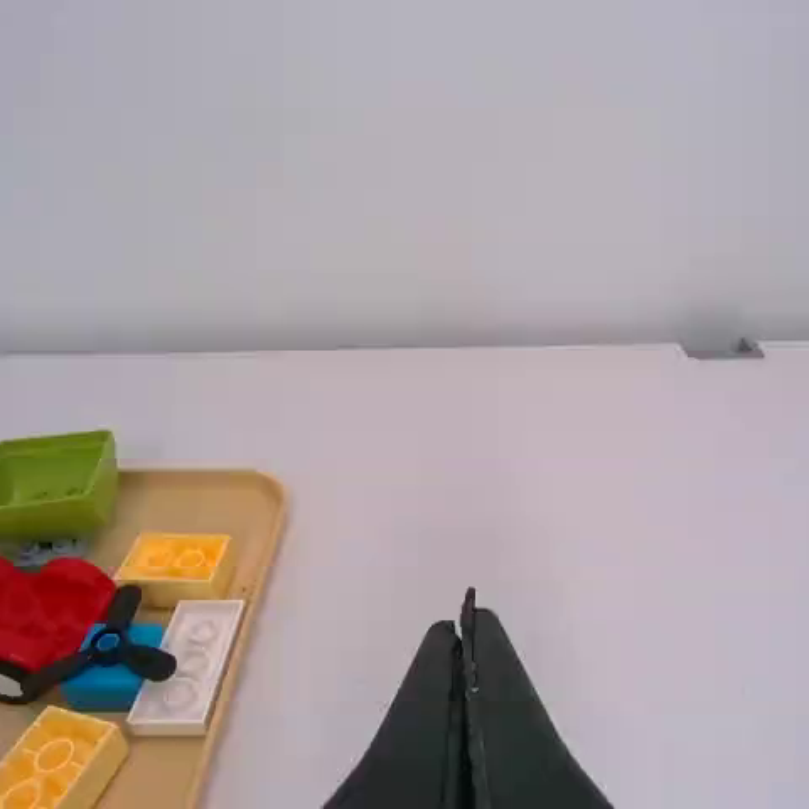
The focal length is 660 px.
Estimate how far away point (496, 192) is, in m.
0.53
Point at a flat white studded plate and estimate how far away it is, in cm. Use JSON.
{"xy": [189, 669], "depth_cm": 28.6}
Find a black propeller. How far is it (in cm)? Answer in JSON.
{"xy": [112, 646], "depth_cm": 27.8}
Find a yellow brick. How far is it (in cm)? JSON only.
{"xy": [176, 560], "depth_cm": 32.8}
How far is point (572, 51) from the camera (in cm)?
47.3
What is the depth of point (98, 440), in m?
0.38
